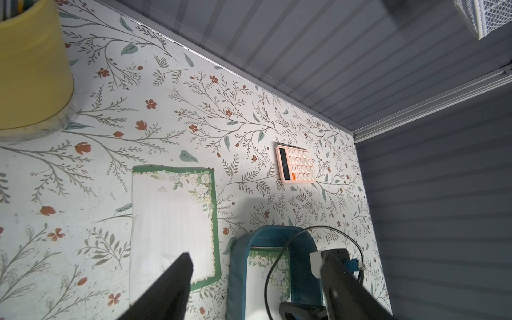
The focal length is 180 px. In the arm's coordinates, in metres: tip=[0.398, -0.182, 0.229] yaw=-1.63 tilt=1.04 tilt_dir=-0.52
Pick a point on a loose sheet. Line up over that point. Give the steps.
Loose sheet: pixel (171, 222)
Where the gripper would land: (164, 251)
Gap right in the picture: about 0.004 m
Gap up in the picture: about 0.035 m
Picture right, in the arm's axes = (cos(yaw), sin(yaw)) = (cos(-1.63), sin(-1.63)) = (-0.059, -0.998)
Picture up, in the arm's axes = (-sin(yaw), cos(yaw)) = (0.998, -0.059)
Move = gap right * picture right + gap up * picture up = 0.004 * (-0.059, -0.998) + 0.035 * (0.998, -0.059) = (0.035, -0.006) m
New position = tip + move = (0.398, -0.182) + (0.035, -0.006) = (0.433, -0.188) m
Distance to move = sqrt(0.035^2 + (-0.006)^2) = 0.036 m
Lined up to begin with (within 0.02 m)? 0.036 >= 0.02, so no
